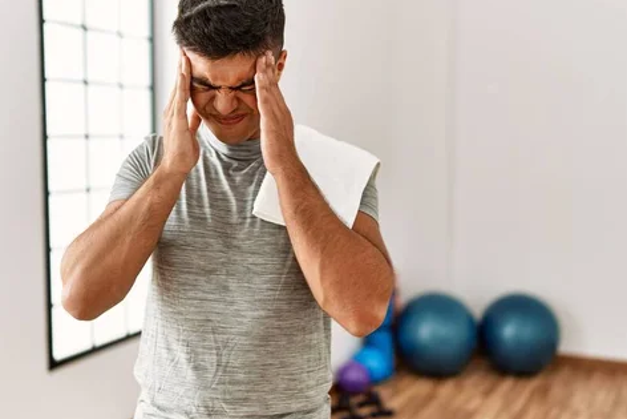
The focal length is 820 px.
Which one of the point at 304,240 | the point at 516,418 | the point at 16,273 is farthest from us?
the point at 516,418

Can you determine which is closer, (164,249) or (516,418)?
(164,249)

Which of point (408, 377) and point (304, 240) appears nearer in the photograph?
point (304, 240)

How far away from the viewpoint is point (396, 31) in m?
4.76

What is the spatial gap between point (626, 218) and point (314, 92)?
76.2 inches

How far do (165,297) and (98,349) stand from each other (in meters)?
2.21

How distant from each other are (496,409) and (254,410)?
117 inches

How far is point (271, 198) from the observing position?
1162mm

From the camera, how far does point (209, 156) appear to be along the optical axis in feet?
4.05

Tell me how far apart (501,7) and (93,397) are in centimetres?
301

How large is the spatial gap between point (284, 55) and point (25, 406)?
212cm

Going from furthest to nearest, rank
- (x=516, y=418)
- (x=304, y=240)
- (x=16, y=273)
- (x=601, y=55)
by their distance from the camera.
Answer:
(x=601, y=55)
(x=516, y=418)
(x=16, y=273)
(x=304, y=240)

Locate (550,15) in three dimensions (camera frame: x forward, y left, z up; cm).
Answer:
(449, -131, 107)

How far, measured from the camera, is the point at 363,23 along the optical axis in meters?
4.24

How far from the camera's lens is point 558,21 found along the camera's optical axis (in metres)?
4.47

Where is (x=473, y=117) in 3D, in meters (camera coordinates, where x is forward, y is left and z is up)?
(4.71, -0.92, 0.53)

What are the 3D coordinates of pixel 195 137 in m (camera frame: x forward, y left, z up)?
(1.20, 0.17, 0.10)

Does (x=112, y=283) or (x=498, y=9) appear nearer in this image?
(x=112, y=283)

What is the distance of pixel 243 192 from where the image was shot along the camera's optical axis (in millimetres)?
1198

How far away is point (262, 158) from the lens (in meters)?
1.23

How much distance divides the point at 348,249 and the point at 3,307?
1.98 metres

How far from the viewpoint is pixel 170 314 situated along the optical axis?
116 cm

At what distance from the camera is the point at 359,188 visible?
1250mm
